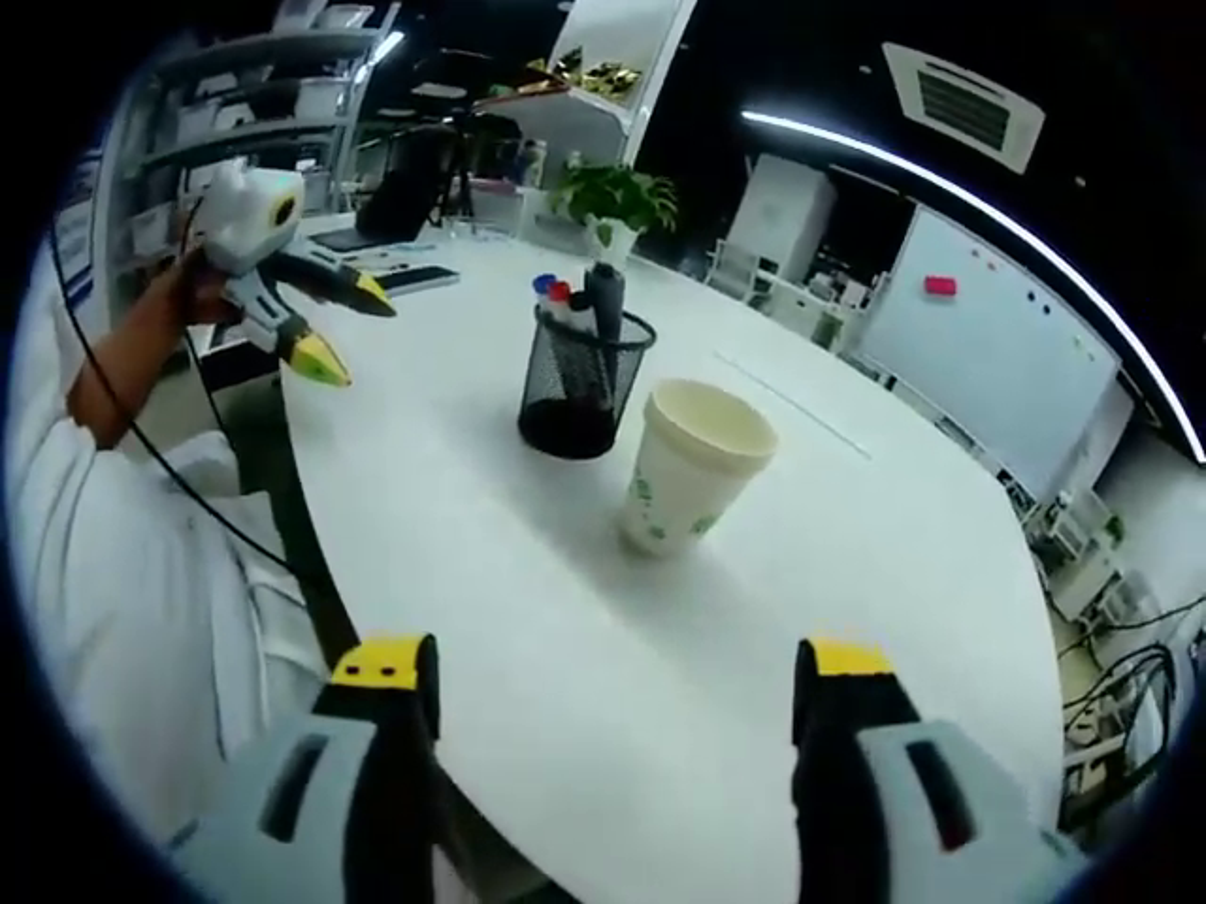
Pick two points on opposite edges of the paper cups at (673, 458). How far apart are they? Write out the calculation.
True size ~ 6.2 cm
Edge pixels: (643, 430), (728, 507)
Apparent size = sqrt((728 - 643)**2 + (507 - 430)**2) = 115 px
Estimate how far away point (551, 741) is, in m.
0.136
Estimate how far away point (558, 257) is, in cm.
94.5
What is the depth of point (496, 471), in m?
0.263
